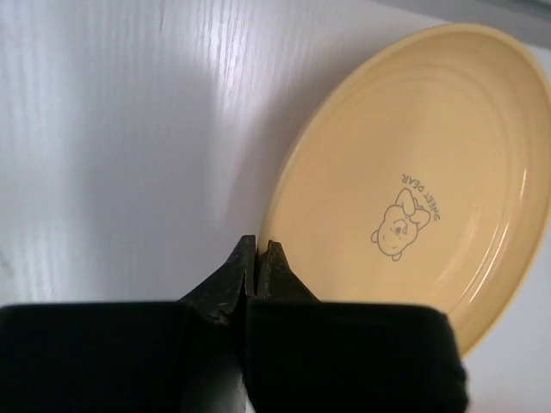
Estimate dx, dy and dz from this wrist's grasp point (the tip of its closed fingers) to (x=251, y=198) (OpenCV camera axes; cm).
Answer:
(-0.7, -2.3, 4.2)

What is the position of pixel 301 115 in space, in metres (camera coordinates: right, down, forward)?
(0.014, -0.050, 0.180)

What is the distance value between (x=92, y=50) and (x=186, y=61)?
0.041m

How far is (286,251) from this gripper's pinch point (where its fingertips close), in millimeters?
27

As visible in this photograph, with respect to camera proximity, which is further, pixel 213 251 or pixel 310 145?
pixel 213 251

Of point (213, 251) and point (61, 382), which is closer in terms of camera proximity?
point (61, 382)

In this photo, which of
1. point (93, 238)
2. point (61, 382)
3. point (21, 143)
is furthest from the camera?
point (93, 238)

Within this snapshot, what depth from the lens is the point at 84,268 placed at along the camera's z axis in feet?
0.596

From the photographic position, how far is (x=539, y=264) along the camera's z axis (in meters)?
0.265

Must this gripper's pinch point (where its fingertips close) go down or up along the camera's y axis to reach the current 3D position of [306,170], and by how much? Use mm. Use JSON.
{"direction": "up", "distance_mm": 36}

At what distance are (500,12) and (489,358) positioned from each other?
0.867 feet

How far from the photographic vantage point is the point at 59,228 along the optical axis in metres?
0.172

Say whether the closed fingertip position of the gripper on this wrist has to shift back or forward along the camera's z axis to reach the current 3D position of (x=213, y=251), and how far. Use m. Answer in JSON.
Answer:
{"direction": "forward", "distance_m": 0.046}

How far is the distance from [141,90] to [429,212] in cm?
17.7

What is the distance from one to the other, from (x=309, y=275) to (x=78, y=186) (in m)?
0.127

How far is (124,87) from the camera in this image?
0.522 ft

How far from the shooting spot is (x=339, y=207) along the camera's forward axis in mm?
185

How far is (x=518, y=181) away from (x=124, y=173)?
9.39 inches

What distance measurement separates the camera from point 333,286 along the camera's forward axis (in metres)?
0.193

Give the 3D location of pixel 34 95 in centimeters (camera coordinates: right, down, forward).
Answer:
(-10.9, -5.2, 15.2)

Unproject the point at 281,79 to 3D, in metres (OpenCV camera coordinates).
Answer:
(0.003, -0.067, 0.175)

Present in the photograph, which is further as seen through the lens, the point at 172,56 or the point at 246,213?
the point at 246,213

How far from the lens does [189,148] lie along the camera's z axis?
6.88 inches

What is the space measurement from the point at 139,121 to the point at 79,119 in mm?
27

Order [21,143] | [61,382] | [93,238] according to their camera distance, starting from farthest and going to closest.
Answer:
[93,238]
[21,143]
[61,382]

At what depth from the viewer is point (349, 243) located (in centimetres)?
19.3

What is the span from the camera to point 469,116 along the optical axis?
196mm
